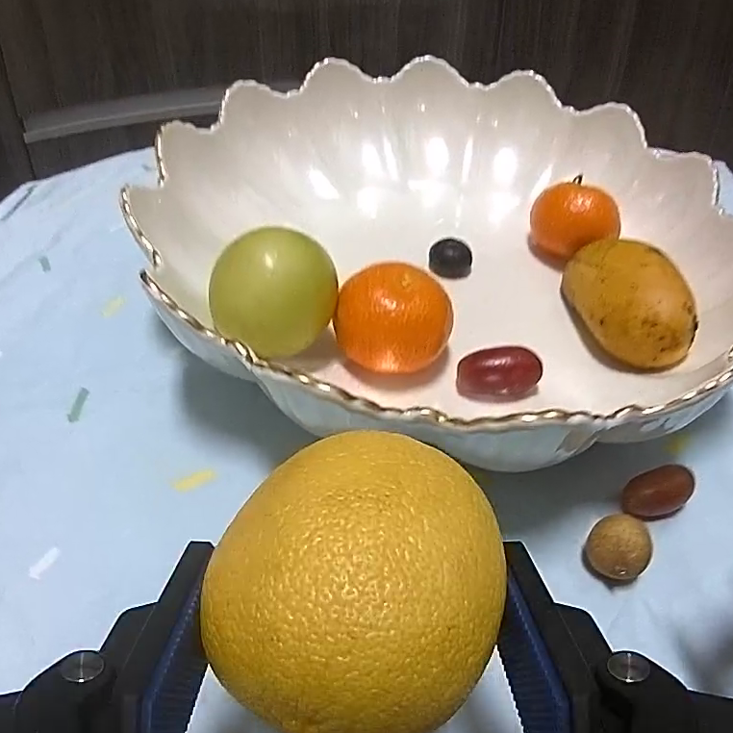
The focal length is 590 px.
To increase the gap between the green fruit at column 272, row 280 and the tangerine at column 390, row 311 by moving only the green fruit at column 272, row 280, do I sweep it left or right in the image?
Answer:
left
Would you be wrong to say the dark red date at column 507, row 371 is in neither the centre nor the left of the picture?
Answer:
no
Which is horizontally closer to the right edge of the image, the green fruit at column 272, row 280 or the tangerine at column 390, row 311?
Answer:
the tangerine
